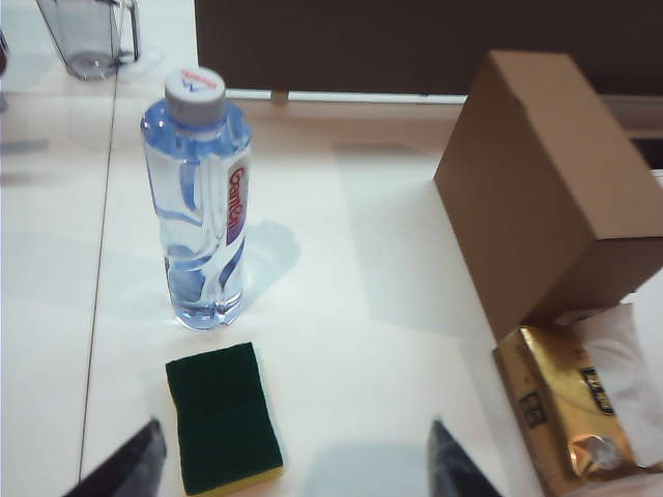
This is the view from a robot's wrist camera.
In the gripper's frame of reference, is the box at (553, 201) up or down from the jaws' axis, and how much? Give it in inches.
2.7 inches down
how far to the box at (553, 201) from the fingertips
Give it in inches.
about 13.4 inches
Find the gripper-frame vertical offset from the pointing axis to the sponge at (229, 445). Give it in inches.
8.4 inches down
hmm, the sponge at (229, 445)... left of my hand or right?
left
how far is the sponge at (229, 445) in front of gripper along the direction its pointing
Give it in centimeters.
about 16.8 centimeters
